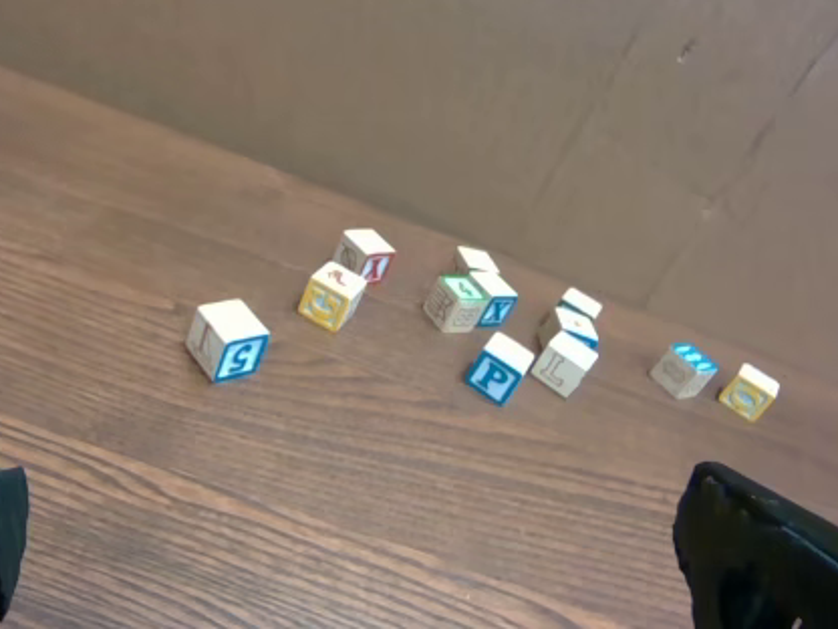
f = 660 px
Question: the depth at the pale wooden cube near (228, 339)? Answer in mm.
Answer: 341 millimetres

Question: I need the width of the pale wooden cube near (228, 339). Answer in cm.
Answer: 4.0 centimetres

